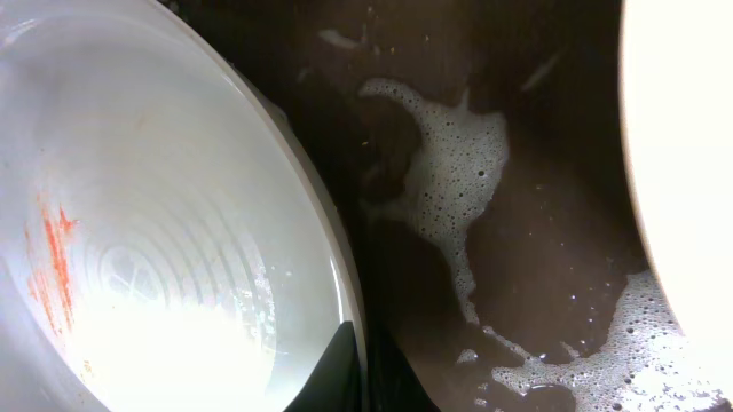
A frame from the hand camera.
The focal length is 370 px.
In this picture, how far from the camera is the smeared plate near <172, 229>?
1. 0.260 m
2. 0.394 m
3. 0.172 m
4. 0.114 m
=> 4
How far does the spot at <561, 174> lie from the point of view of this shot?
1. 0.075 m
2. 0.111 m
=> 1
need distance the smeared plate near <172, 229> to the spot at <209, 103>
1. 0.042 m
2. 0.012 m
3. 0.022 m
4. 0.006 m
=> 1
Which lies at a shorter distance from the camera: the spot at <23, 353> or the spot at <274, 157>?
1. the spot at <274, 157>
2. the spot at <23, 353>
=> 1
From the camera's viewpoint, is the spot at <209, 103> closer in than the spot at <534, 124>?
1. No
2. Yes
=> 1
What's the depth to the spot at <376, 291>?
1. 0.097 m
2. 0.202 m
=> 1
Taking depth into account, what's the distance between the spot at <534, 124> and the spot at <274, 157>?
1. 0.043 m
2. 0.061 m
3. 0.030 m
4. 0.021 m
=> 2
